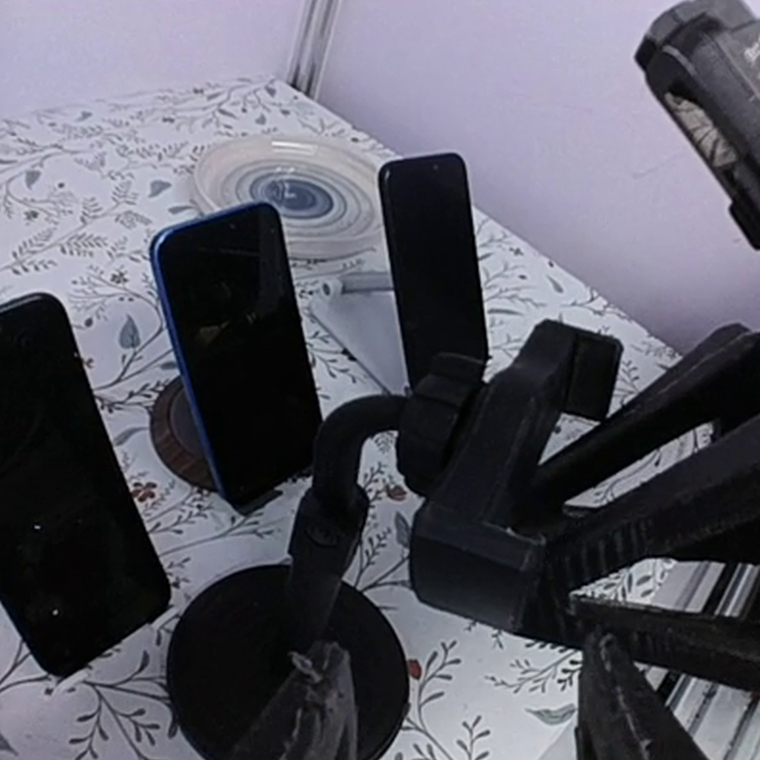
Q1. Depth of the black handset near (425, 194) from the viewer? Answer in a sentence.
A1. I'd estimate 38.7 cm.

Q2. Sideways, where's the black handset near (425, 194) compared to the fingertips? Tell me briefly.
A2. About 2.5 cm to the left, I think.

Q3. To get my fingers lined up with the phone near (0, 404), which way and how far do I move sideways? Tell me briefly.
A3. About 16.7 cm to the left.

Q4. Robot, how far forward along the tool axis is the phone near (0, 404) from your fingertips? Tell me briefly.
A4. Approx. 10.2 cm.

